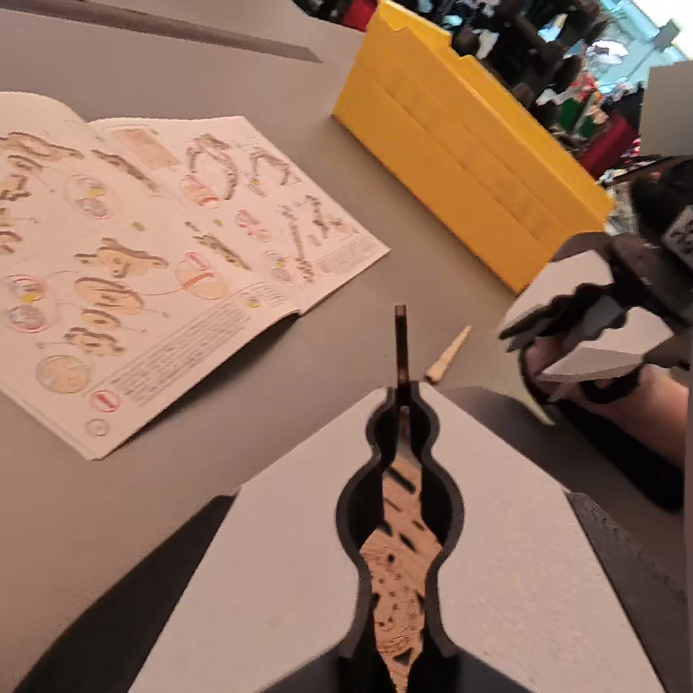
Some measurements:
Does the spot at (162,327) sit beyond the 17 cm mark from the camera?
Yes.
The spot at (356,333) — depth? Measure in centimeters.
33.6 cm.
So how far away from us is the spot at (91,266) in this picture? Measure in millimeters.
233 mm.
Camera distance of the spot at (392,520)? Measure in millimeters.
237 mm.
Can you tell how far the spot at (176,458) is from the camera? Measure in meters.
0.204 m.
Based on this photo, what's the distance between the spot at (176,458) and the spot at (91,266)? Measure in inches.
3.2 in.
